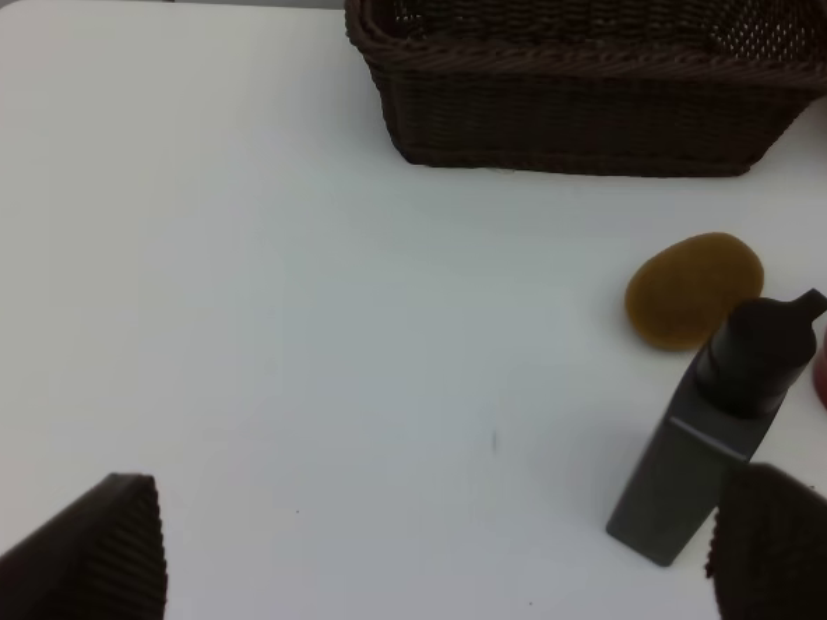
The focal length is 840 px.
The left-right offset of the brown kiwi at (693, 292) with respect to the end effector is 15.7 cm to the right.
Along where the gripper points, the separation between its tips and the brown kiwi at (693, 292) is 34.0 cm.
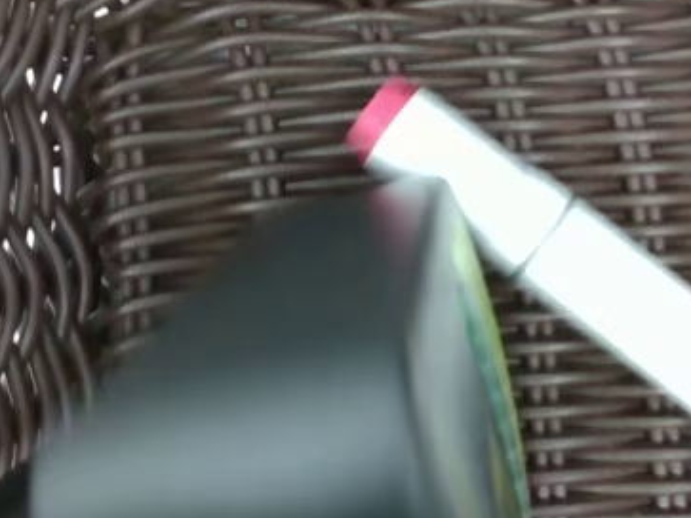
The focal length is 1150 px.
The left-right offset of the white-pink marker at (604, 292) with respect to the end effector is 2.2 cm to the right.
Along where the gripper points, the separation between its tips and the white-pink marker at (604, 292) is 7.4 cm.
